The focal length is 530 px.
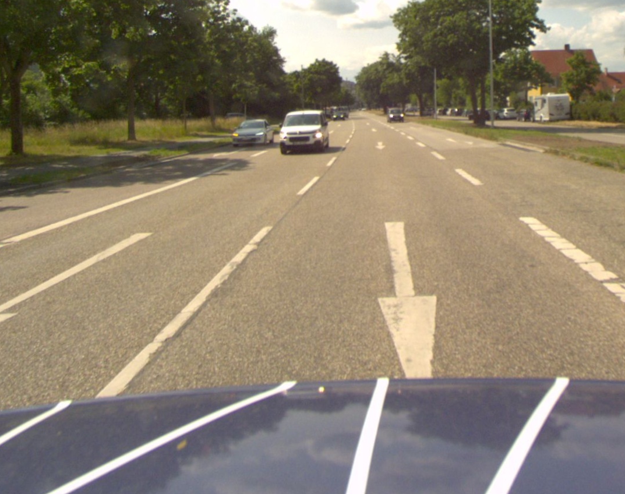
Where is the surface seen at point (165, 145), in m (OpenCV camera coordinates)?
(-7.90, -5.63, 30.10)

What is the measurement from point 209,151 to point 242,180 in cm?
1328

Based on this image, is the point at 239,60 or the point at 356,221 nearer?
the point at 356,221

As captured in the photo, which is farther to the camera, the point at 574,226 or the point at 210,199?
the point at 210,199

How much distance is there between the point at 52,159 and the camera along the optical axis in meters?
23.2

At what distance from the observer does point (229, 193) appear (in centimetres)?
1227

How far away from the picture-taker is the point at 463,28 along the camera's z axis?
100ft

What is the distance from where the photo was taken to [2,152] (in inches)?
988

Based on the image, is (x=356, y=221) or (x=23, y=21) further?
(x=23, y=21)

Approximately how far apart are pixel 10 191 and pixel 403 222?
36.1 ft

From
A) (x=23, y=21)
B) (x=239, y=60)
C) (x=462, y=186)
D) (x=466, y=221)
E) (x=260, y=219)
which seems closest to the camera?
(x=466, y=221)

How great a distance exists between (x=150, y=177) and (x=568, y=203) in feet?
40.9

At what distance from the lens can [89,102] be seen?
168 ft

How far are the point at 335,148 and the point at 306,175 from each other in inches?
379

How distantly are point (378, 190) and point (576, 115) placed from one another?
4302 cm

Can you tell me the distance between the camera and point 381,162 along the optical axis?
17083 millimetres

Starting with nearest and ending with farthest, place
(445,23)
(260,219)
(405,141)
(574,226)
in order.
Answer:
1. (574,226)
2. (260,219)
3. (405,141)
4. (445,23)

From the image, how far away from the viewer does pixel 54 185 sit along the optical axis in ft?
50.2

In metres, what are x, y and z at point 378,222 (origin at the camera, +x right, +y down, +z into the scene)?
(1.04, -0.36, 8.08)

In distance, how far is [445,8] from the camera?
33107 millimetres

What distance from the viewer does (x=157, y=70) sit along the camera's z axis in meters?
29.7

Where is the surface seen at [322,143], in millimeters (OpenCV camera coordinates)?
(482, -4127, 21300)

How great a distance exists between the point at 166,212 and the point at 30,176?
9390 mm
